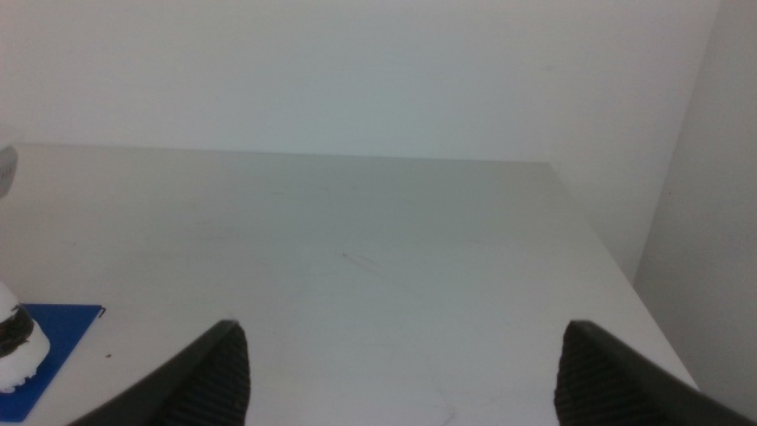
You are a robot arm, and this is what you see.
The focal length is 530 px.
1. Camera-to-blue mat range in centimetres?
36.4 centimeters
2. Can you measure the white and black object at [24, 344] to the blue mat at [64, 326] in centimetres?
5.5 centimeters
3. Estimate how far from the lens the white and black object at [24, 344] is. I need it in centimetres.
31.0 centimeters
